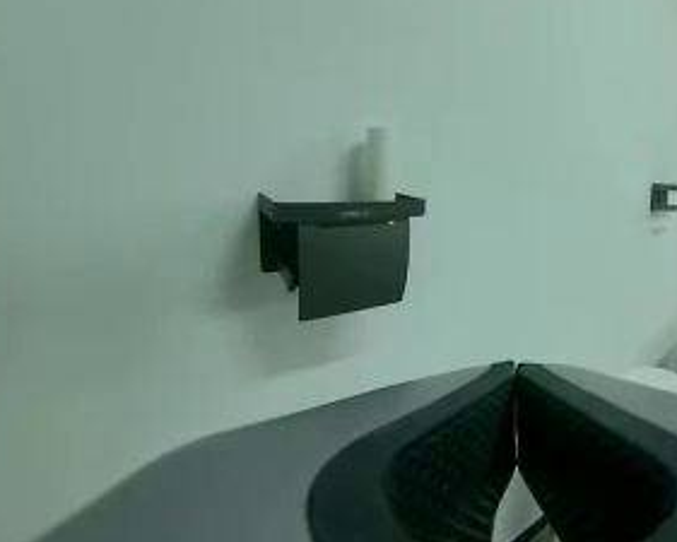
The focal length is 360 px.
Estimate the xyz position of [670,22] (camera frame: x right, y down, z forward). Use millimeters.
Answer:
(1128, -911, 732)

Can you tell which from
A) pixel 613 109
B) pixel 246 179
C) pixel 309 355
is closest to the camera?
pixel 246 179

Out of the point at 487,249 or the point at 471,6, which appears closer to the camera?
the point at 471,6

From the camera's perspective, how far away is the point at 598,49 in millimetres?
622

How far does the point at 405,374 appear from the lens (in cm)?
63.5

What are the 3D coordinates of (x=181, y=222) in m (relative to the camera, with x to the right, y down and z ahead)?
(-0.186, -0.051, 0.457)

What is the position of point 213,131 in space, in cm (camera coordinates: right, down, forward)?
(-15.4, -15.4, 43.5)

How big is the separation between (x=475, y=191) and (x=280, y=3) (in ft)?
1.374

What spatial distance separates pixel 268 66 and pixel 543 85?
53.2 cm

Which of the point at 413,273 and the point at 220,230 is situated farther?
the point at 413,273

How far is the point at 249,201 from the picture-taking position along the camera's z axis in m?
0.476

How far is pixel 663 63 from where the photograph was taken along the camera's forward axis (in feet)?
2.488

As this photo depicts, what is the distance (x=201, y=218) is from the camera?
0.463m

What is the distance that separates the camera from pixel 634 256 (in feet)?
2.948

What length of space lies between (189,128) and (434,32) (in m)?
0.373

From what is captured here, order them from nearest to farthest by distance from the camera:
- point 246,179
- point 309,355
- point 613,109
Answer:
point 246,179, point 309,355, point 613,109

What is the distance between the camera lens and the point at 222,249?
48.1 centimetres

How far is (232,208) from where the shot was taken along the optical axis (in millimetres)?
472

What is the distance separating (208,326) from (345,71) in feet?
1.214

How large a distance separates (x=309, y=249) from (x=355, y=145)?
17.2 cm

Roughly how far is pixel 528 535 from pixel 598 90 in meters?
1.367

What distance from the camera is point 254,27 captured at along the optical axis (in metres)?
0.406

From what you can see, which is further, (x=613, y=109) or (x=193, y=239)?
(x=613, y=109)
